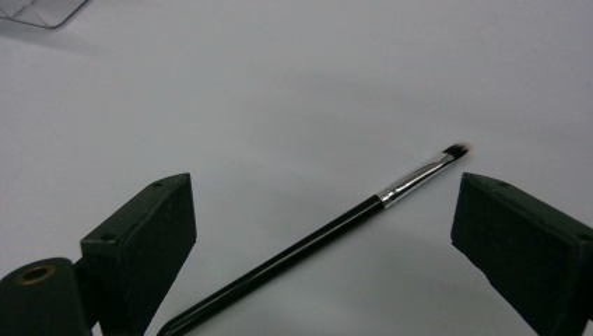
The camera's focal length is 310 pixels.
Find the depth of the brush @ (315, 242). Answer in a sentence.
The brush @ (315, 242) is at a depth of 0.127 metres.
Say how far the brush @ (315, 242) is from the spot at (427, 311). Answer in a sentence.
Measured point to point, the brush @ (315, 242) and the spot at (427, 311) are 0.049 metres apart.
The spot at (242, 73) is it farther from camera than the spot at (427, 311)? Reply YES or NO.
YES
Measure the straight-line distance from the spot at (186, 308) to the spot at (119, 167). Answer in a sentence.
The real-world distance between the spot at (186, 308) and the spot at (119, 167) is approximately 0.081 metres.
